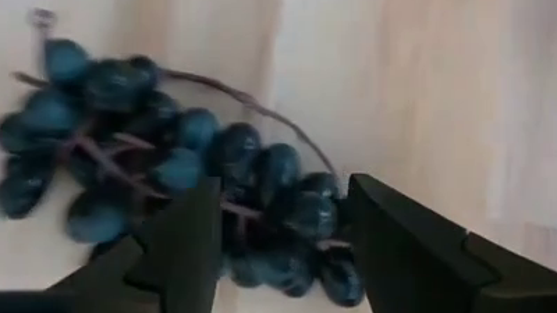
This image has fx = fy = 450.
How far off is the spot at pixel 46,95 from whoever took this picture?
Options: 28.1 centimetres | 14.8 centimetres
14.8 centimetres
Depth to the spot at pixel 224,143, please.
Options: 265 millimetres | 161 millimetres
161 millimetres
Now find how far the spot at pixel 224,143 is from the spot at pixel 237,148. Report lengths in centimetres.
0.5 centimetres.
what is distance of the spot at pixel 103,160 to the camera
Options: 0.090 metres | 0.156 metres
0.156 metres
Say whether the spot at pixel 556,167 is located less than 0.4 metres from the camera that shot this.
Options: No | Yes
Yes
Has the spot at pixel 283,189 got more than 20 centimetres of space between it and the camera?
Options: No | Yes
No
